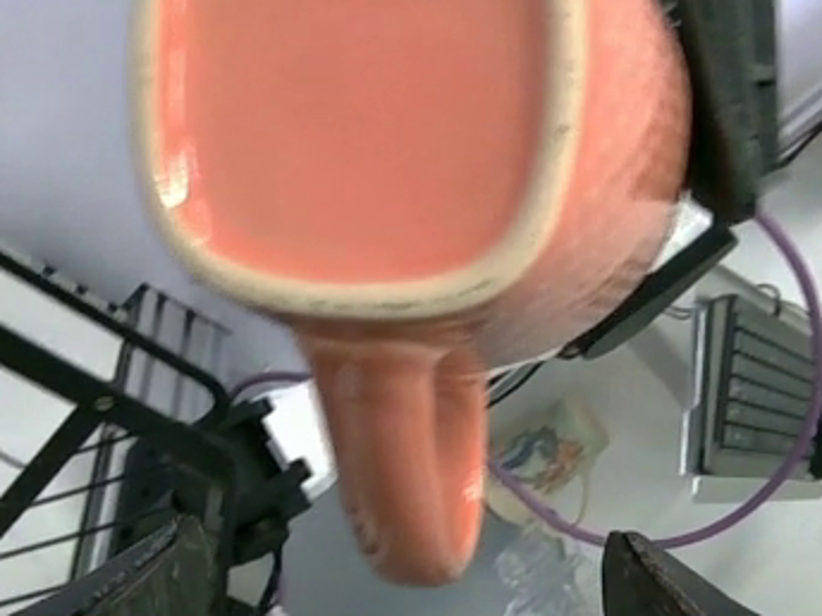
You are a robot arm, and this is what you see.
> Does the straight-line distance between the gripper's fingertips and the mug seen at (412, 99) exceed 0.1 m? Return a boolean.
False
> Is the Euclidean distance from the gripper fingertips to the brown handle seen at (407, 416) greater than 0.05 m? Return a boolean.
False
